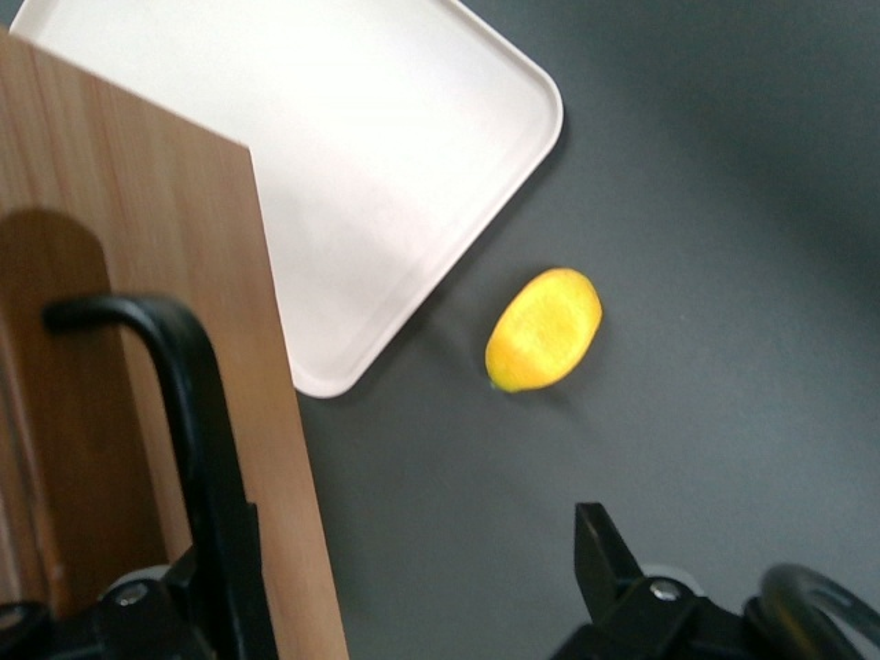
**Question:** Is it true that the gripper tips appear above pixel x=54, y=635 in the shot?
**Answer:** Yes.

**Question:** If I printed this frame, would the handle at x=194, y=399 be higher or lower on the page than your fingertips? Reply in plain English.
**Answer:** The handle at x=194, y=399 is higher in the frame.

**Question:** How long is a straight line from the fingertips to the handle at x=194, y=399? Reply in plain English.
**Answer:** Approximately 7.4 centimeters.

